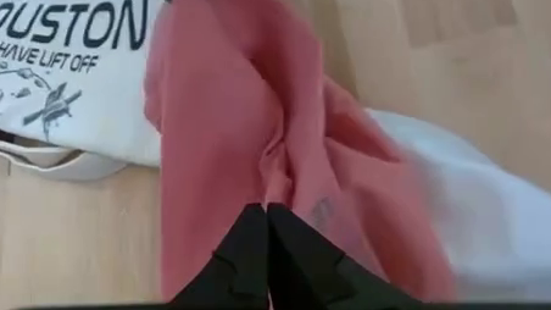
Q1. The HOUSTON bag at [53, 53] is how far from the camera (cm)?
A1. Approximately 24.8 centimeters.

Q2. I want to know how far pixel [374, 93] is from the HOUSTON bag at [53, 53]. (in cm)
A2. Approximately 20.6 centimeters.

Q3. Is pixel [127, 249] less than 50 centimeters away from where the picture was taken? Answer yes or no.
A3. Yes.

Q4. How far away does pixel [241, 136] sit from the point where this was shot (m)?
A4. Approximately 0.171 meters.

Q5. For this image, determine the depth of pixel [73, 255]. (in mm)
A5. Approximately 220 millimeters.

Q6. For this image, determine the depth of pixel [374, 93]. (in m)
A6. Approximately 0.197 meters.

